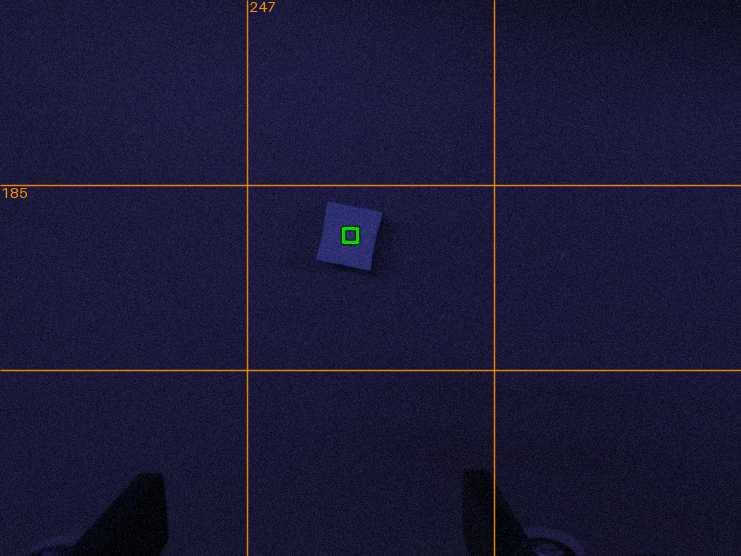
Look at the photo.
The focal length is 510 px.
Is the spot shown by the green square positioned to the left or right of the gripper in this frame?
Right.
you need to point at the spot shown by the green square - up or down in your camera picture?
Up.
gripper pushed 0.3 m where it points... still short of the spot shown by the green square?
Yes.
